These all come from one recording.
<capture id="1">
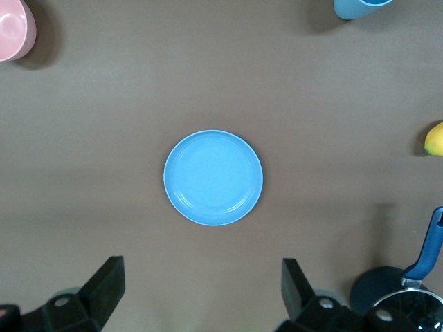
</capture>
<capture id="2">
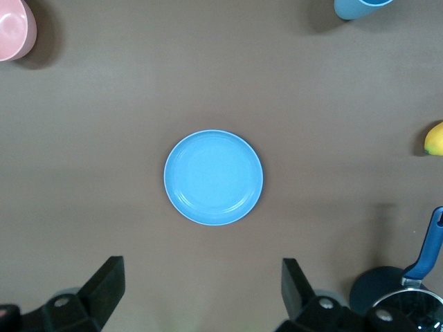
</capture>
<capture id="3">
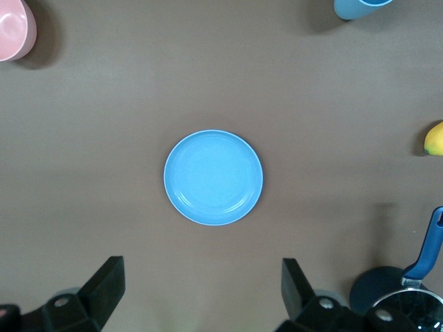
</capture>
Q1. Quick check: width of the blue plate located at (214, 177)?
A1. 0.202 m

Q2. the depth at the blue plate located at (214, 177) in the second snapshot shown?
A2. 0.556 m

